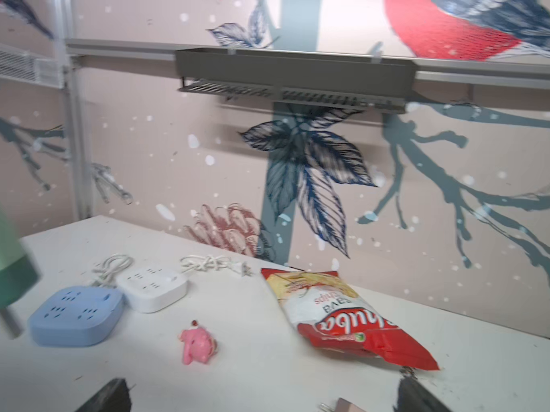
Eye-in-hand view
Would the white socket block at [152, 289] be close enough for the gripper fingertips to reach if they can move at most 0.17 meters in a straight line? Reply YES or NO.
NO

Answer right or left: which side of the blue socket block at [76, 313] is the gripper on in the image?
right

